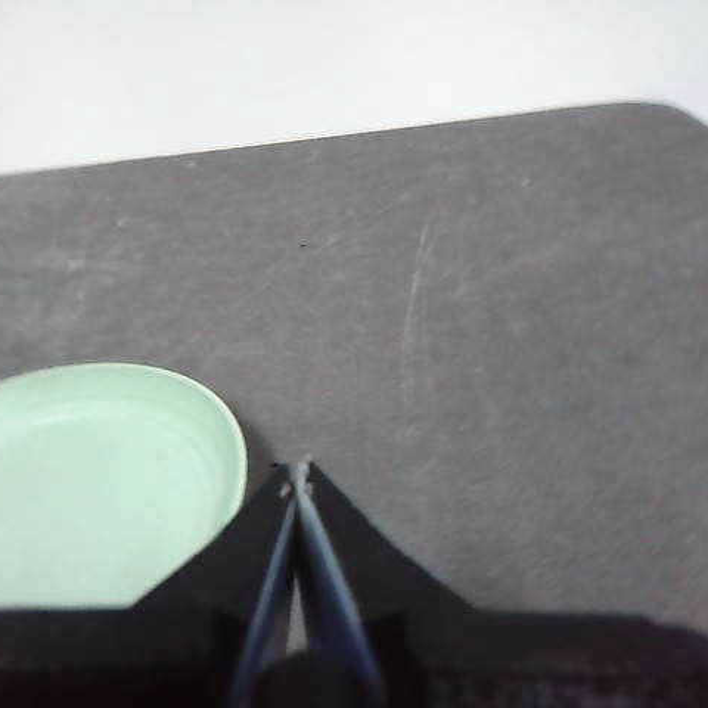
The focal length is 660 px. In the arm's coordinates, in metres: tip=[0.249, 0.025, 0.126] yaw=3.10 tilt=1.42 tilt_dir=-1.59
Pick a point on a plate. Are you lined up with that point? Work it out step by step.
Plate: pixel (55, 487)
Where the gripper would land, going straight down: below the image
Offset right in the image ≈ -0.128 m
Offset up in the image ≈ 0.138 m
Image right, in the arm's axes = (cos(yaw), sin(yaw)) = (cos(3.10), sin(3.10)) = (-0.999, 0.042)
Image up, in the arm's axes = (-sin(yaw), cos(yaw)) = (-0.042, -0.999)
Move = offset right · image right + offset up · image up = -0.128 · (-0.999, 0.042) + 0.138 · (-0.042, -0.999) = (0.122, -0.143) m
New position = tip + move = (0.249, 0.025) + (0.122, -0.143) = (0.371, -0.118) m
Distance to move = √(0.122² + (-0.143)²) = 0.188 m
Lined up (within 0.02 m)? 0.188 ≥ 0.02, so no
